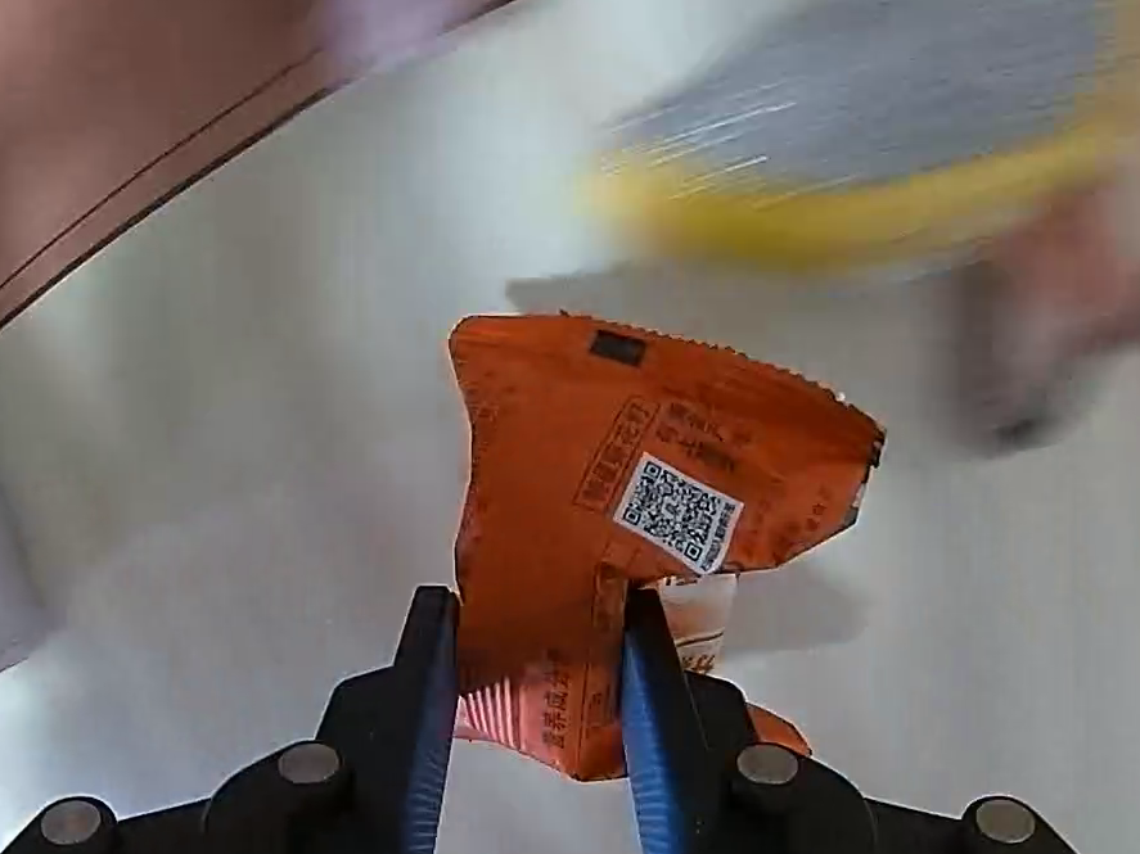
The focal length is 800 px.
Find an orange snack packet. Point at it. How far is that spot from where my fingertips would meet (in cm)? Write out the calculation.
Where the fingertips would meet: at (541, 627), depth ~ 12.9 cm
Orange snack packet: at (629, 456), depth ~ 11.0 cm
Forward = object depth - fingertip depth = 11.0 - 12.9 = -1.9 cm
Right of the fingertips ~ 1.2 cm
Down from the fingertips ~ -3.0 cm
Distance = sqrt(forward**2 + right**2 + down**2) = sqrt((-1.9)**2 + 1.2**2 + (-3.0)**2) = 3.7 cm
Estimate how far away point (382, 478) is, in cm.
18.6
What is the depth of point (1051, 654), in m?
0.15
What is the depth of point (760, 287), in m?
0.16
